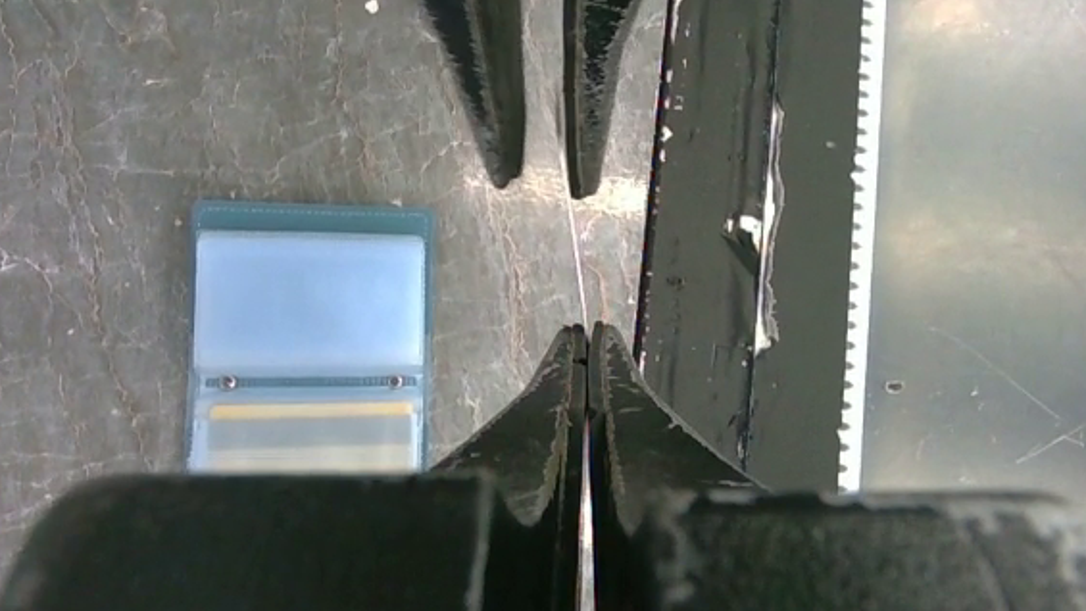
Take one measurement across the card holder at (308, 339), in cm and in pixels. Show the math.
Real size ≈ 10.0 cm
Edges: (190, 335), (428, 341)
Size in pixels = sqrt((428 - 190)^2 + (341 - 335)^2) = 238 px
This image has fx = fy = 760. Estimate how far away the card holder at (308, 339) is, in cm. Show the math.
Distance = focal length * real size / size in pixels = 760 * 10.0 / 238 = 31.9 cm
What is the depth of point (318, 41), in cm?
36.1
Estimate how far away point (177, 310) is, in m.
0.333
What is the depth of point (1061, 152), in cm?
45.5
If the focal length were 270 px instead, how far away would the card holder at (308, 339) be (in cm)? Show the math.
Distance = focal length * real size / size in pixels = 270 * 10.0 / 238 = 11.3 cm
